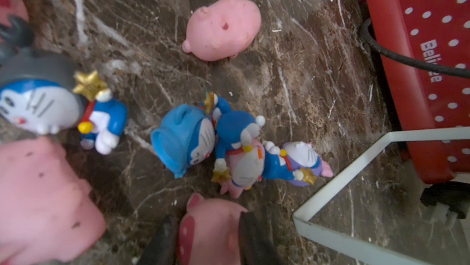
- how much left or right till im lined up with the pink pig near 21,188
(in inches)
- Best guess: 2.3 inches to the left.
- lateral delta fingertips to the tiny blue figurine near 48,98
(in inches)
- Around 2.2 inches to the left.
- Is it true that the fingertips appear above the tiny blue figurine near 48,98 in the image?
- No.
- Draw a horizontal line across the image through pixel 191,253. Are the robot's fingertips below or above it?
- In the image, the robot's fingertips are above pixel 191,253.
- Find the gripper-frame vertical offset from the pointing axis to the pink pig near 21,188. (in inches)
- Go 1.7 inches up.
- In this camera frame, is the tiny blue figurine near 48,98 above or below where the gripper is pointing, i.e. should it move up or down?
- Go up to aim at the tiny blue figurine near 48,98.
